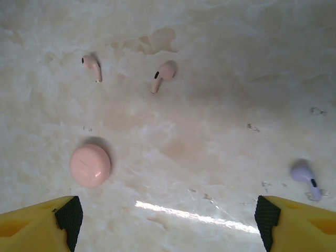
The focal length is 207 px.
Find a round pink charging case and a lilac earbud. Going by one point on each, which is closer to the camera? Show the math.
Round pink charging case: pixel (90, 165), depth ≈ 22.5 cm
Lilac earbud: pixel (305, 176), depth ≈ 17.1 cm
Compare the depths: 17.1 < 22.5
Closer to the camera: lilac earbud
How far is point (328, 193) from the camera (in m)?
0.175
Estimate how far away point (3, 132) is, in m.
0.291
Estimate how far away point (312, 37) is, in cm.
17.4
